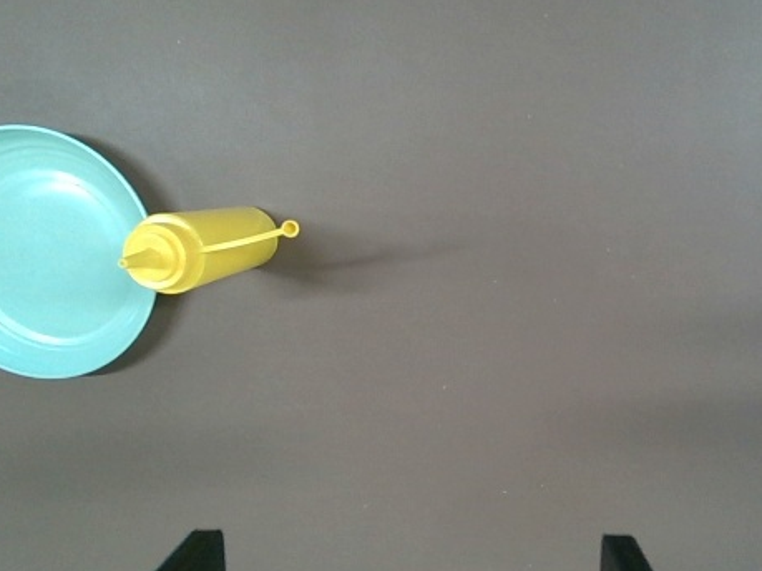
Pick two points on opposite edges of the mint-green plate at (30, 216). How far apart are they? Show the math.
Actual span: about 19.7 cm
Opposite edges: (39, 128), (39, 377)
Span in pixels = 377 - 128 = 249 px
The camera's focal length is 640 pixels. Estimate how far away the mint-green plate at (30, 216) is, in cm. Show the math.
Distance from the camera = focal length * actual span / span in pixels = 640 * 19.7 / 249 = 50.6 cm
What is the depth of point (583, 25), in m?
0.471
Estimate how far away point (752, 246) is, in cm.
49.7
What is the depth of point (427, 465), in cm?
54.4
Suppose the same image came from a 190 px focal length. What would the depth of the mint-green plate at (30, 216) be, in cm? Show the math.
Distance from the camera = focal length * actual span / span in pixels = 190 * 19.7 / 249 = 15.0 cm
